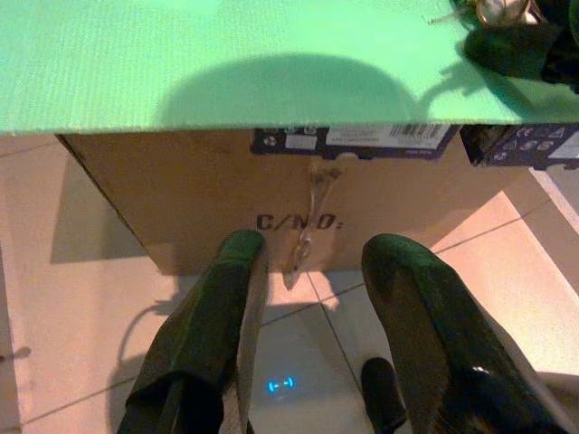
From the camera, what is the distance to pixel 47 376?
0.60 metres

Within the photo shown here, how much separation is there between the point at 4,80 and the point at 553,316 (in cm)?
88.6

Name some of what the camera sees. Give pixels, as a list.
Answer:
- cardboard box (182, 190)

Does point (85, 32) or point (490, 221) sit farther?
point (490, 221)

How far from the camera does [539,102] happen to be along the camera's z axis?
216 mm

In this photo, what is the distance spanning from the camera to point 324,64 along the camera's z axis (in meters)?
0.21

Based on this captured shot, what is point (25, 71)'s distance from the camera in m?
0.18

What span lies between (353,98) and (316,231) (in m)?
0.30

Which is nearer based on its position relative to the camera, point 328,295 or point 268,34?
point 268,34

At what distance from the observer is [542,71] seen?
0.21 m

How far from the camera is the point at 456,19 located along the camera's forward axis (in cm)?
23.5

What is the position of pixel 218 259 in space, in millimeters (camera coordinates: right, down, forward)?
(-16, 9, 77)

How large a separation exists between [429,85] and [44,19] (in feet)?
0.69

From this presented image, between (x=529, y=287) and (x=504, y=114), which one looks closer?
(x=504, y=114)

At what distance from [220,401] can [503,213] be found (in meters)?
0.87

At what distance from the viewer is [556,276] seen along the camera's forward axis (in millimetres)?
751

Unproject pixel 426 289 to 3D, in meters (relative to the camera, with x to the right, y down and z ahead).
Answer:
(0.025, 0.014, 0.069)

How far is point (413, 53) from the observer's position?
21.9cm
